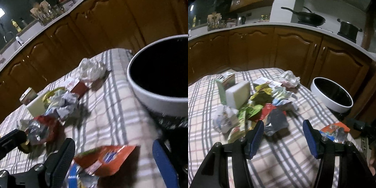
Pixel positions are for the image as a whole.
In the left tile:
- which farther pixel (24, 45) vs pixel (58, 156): pixel (24, 45)
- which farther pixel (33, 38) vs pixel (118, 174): pixel (33, 38)
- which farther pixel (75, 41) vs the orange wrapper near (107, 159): pixel (75, 41)
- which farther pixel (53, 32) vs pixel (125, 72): pixel (53, 32)
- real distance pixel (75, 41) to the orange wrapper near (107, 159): 60.2 inches
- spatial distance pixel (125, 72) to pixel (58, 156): 8.8 inches
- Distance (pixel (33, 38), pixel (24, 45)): 5.0 inches
